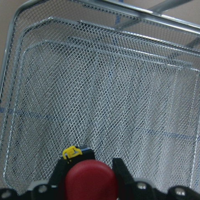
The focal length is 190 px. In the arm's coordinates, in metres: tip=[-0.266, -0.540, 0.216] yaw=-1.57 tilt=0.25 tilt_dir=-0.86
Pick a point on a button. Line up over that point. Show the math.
Button: at (90, 181)
Going straight down, the gripper lands at: (89, 170)
Gap right in the picture ≈ -0.006 m
Gap up in the picture ≈ 0.001 m
Picture right, in the arm's axes = (cos(yaw), sin(yaw)) = (cos(-1.57), sin(-1.57)) = (0.001, -1.000)
Picture up, in the arm's axes = (-sin(yaw), cos(yaw)) = (1.000, 0.001)
Move = gap right * picture right + gap up * picture up = -0.006 * (0.001, -1.000) + 0.001 * (1.000, 0.001) = (0.001, 0.006) m
Goal = tip + move = (-0.266, -0.540) + (0.001, 0.006) = (-0.265, -0.534) m
Length of the move = sqrt(0.001^2 + 0.006^2) = 0.006 m
Lined up before the move (within 0.02 m)? 0.006 < 0.02, so yes
